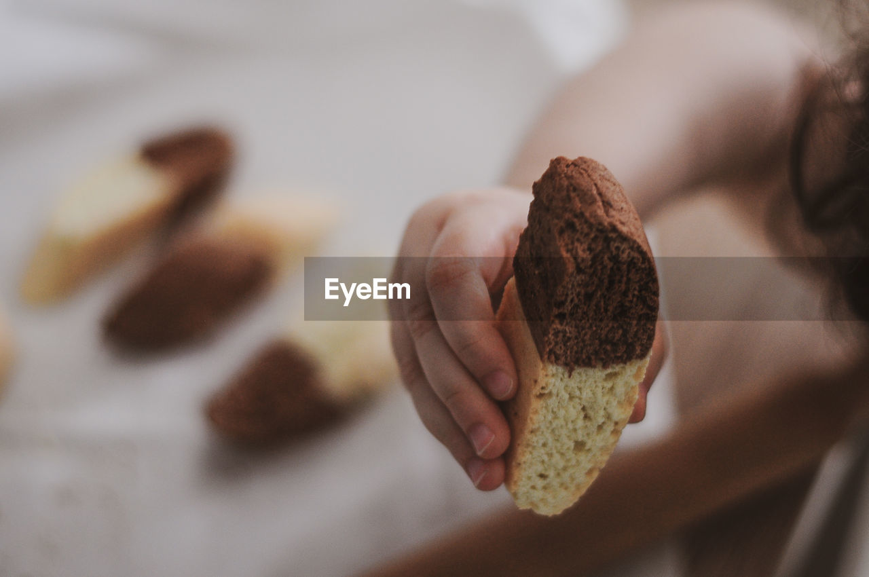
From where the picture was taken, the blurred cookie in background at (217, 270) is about 0.257 m away.
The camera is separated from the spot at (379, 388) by 0.258 m.
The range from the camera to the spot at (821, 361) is 0.261 m.
